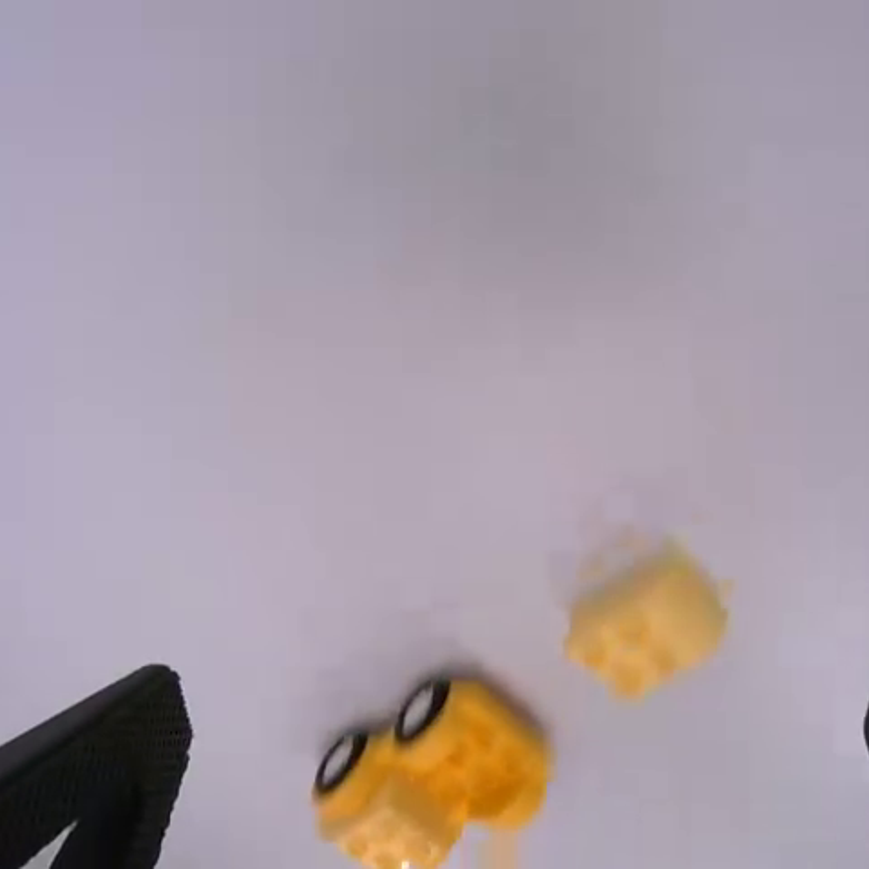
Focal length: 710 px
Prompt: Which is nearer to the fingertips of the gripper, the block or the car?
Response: The block.

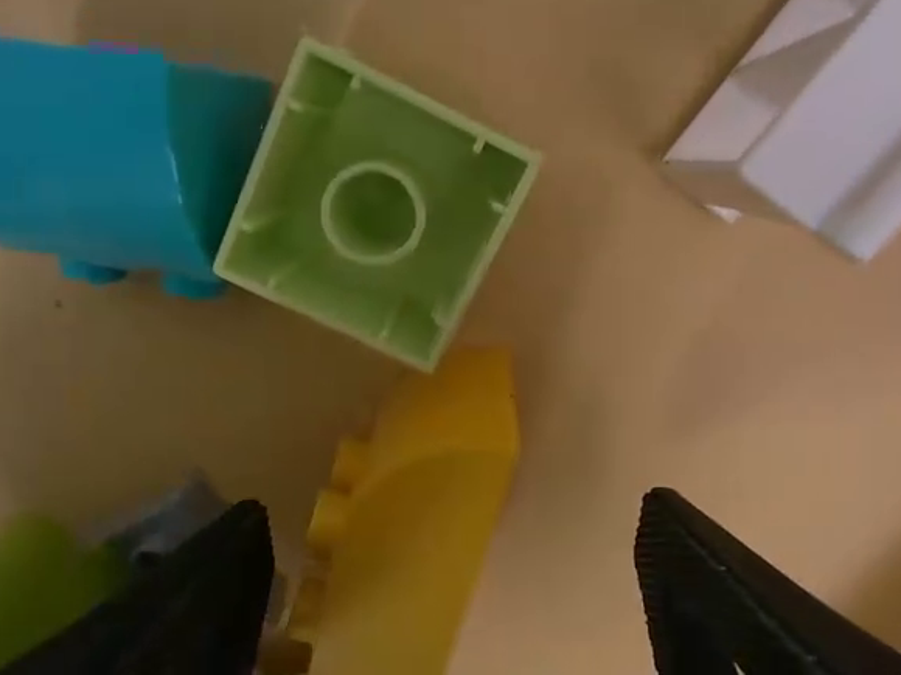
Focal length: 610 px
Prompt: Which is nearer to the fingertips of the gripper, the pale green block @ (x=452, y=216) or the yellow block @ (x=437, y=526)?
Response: The yellow block.

